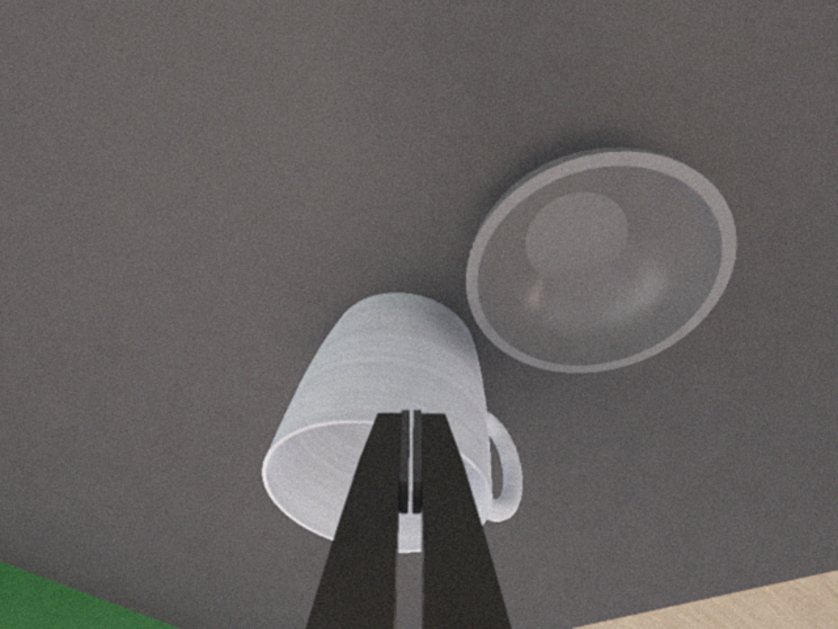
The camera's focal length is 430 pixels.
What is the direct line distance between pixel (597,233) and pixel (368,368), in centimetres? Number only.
12
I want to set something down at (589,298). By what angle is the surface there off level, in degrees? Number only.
43
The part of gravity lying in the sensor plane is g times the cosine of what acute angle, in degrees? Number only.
53
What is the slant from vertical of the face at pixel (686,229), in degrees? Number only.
31
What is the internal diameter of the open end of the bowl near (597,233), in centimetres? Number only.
9
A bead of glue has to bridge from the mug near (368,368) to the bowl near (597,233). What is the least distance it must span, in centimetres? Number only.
2
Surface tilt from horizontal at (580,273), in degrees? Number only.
1
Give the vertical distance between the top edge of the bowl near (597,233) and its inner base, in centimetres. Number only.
4
